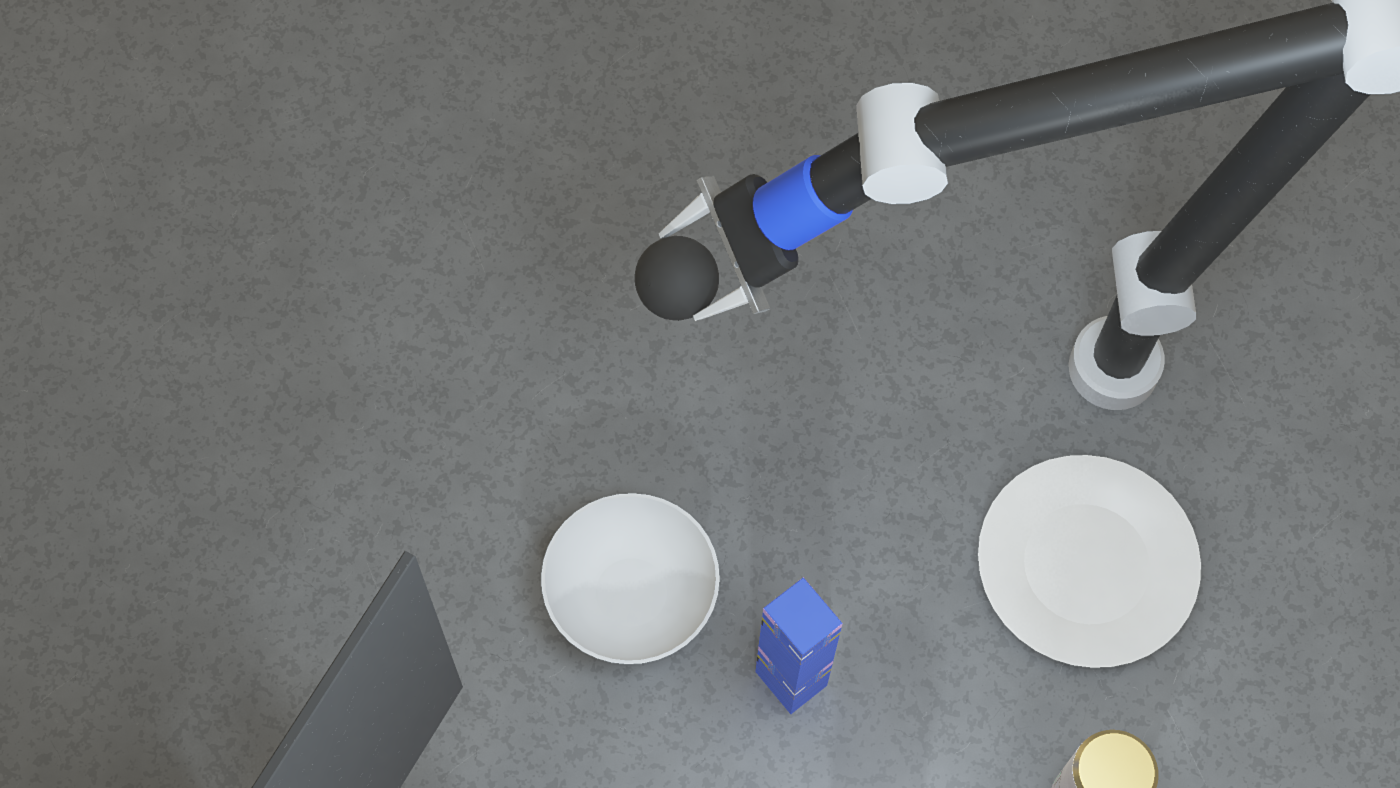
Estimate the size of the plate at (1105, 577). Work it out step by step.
Actual size ≈ 18.7 cm
Opposite edges: (1010, 482), (1168, 640)
Size in pixels = √((1168 - 1010)² + (640 - 482)²) = 223 px
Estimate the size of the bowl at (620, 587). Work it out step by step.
Actual size ≈ 14.6 cm
Opposite edges: (568, 640), (691, 517)
Size in pixels = √((691 - 568)² + (640 - 517)²) = 174 px
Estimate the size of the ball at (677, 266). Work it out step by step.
Actual size ≈ 6.5 cm
Opposite edges: (677, 236), (677, 320)
Size in pixels = 320 - 236 = 84 px
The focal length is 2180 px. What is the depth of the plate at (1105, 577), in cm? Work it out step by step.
Distance = focal length · actual size / size in pixels = 2180 · 18.7 / 223 = 182.8 cm
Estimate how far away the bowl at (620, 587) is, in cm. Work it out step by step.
Distance = focal length · actual size / size in pixels = 2180 · 14.6 / 174 = 182.9 cm
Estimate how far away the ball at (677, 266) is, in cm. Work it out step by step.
Distance = focal length · actual size / size in pixels = 2180 · 6.5 / 84 = 168.7 cm
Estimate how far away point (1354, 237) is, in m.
1.99
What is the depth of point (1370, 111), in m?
2.04
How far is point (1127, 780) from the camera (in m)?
1.67
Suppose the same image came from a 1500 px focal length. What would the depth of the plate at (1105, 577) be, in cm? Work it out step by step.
Distance = focal length · actual size / size in pixels = 1500 · 18.7 / 223 = 125.8 cm
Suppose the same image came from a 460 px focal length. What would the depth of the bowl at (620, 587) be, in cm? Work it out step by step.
Distance = focal length · actual size / size in pixels = 460 · 14.6 / 174 = 38.6 cm
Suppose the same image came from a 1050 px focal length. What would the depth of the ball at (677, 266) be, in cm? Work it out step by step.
Distance = focal length · actual size / size in pixels = 1050 · 6.5 / 84 = 81.2 cm
